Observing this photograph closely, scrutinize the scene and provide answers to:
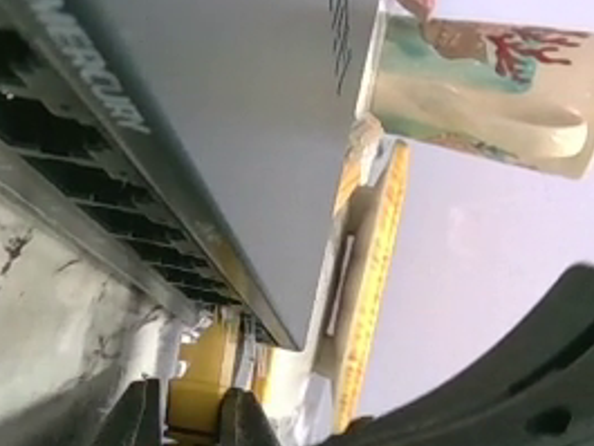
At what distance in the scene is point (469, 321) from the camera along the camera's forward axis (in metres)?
0.737

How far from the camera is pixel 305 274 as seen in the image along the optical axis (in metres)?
0.158

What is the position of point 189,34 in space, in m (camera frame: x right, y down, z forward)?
(-0.008, -0.013, 0.062)

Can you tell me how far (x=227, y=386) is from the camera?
0.142 meters

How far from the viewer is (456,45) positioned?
550 mm

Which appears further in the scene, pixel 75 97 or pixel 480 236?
pixel 480 236

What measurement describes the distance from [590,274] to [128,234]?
140mm

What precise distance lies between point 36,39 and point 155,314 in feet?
0.404

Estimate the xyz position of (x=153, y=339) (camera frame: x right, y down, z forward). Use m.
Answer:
(-0.028, 0.023, 0.169)

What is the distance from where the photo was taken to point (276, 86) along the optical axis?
0.324 feet

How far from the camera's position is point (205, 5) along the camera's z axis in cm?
6.5

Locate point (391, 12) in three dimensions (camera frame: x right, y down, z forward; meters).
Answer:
(0.058, -0.131, 0.567)

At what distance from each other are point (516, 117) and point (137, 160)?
0.485 metres

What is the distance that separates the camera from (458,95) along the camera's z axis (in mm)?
539

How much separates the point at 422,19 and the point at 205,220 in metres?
0.472

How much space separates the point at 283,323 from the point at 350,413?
1.642 ft

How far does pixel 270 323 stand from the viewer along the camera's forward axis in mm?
148

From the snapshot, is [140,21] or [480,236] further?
[480,236]

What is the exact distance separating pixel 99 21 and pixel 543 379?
0.156 metres

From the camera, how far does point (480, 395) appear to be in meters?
0.189
